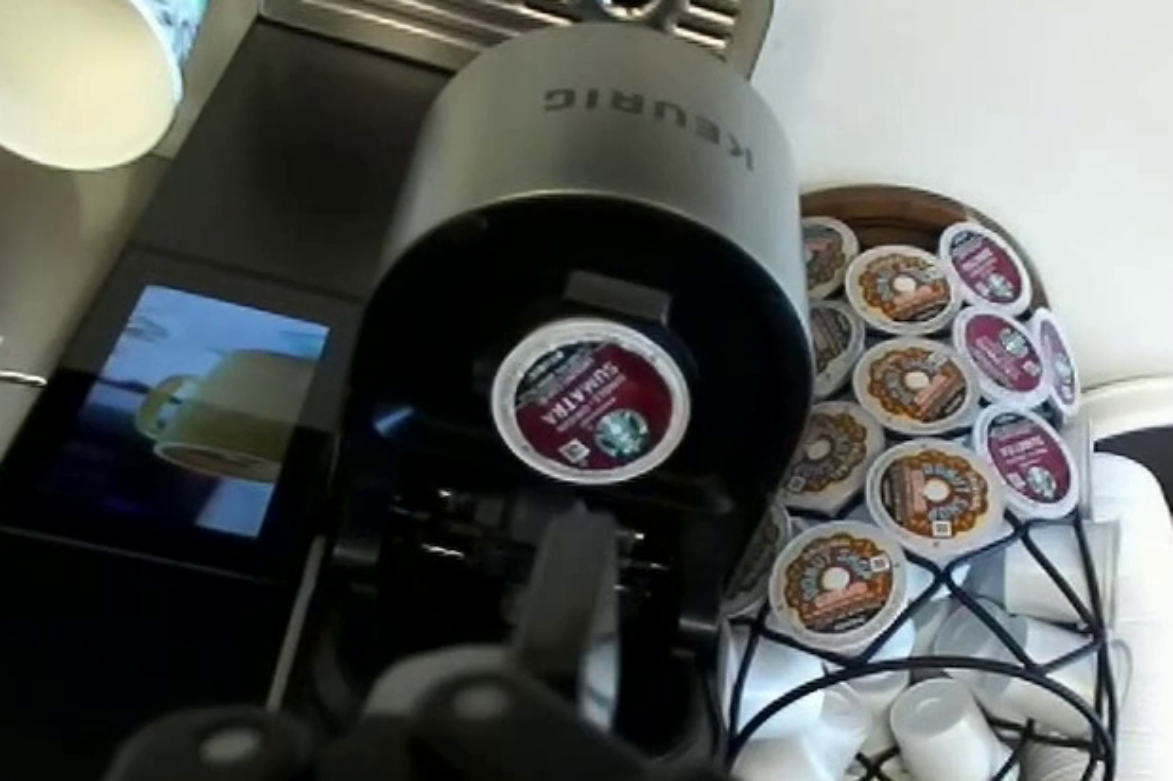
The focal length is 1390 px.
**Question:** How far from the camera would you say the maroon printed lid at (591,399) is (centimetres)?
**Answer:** It's 34.9cm away.

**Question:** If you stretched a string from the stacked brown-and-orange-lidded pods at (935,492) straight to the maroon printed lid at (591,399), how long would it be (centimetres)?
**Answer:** Approximately 18.6cm.

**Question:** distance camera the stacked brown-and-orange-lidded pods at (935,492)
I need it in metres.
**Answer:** Depth: 0.497m.

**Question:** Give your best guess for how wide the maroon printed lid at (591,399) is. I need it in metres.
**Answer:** Around 0.050m, I'd say.

